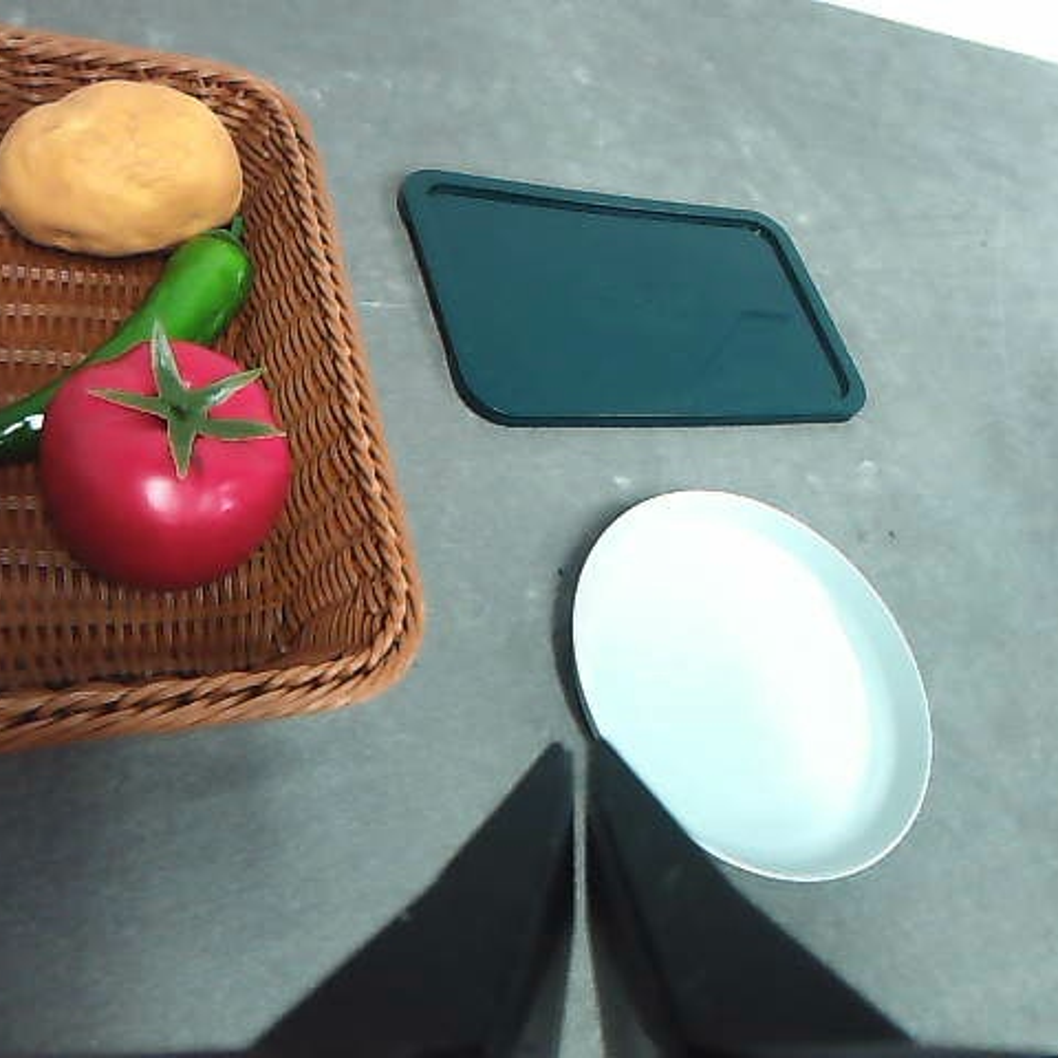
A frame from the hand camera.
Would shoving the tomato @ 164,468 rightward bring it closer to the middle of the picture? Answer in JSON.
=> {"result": "yes"}
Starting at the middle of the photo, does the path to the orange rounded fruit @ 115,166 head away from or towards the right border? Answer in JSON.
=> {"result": "away from"}
